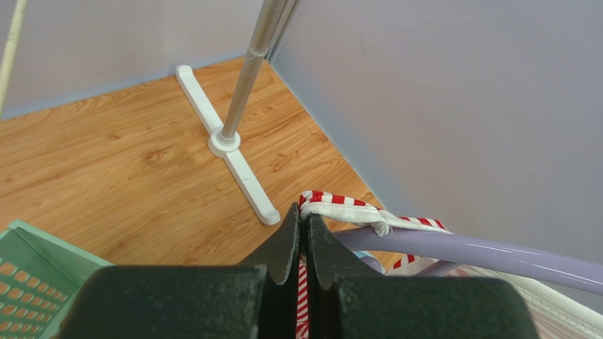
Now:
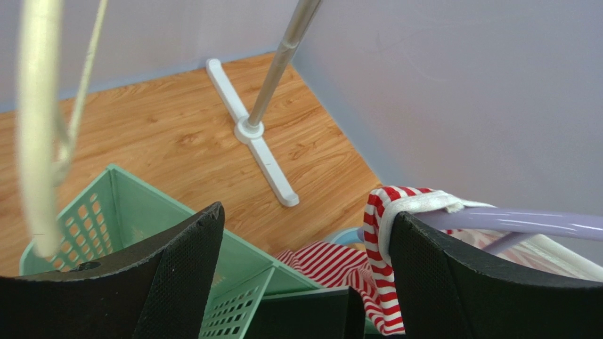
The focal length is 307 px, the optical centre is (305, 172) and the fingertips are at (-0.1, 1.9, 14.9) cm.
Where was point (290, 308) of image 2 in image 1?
out of view
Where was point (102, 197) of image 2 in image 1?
[14, 256]
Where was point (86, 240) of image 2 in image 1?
[12, 304]
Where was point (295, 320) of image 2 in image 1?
out of view
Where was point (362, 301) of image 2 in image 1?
out of view
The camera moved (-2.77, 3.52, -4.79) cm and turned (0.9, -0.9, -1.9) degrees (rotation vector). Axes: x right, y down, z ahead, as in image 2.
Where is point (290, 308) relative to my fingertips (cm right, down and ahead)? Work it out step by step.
Same point in image 1: out of view, so can't triangulate
Depth by eye ≈ 27.3 cm
Right of the camera = (x − centre x) × depth / focal length = (290 − 305) × 27.3 / 307 = -1.3 cm
Down from the camera = (y − centre y) × depth / focal length = (308 − 172) × 27.3 / 307 = 12.1 cm
Offset = (right, down, depth) − fingertips = (-1.3, 12.1, 27.3) − (-0.1, 1.9, 14.9) = (-1.2, 10.2, 12.4) cm
Between the fingers? no
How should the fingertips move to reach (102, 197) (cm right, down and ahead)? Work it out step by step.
Same point in image 1: (14, 256)
Lens distortion: small
Without the rotation = (14, 256) rotated by (-0.9, 0.9, 1.9) degrees = (19, 250)
Parallax in x = 19 − 102 = -83 px
Pixels from centre = 19 − 305 = -286 px
Depth = (focal length × move right − pixels from centre × move ahead) / parallax = (307 × (-2.77) − (-286) × (-4.79)) / (-83) = (-850.39 − 1369.94) / (-83) = -2220.33 / (-83) = 26.8 cm
Right of the camera ≈ -18.0 cm
Down from the camera ≈ 2.2 cm
Offset = (right, down, depth) − fingertips = (-18.0, 2.2, 26.8) − (-0.1, 1.9, 14.9) = (-17.9, 0.3, 11.9) cm
Between the fingers? no
